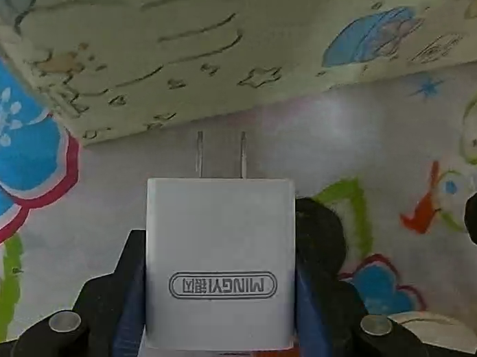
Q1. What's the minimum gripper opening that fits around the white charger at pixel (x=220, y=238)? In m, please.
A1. About 0.037m

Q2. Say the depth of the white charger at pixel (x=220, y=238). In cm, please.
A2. About 10.3cm

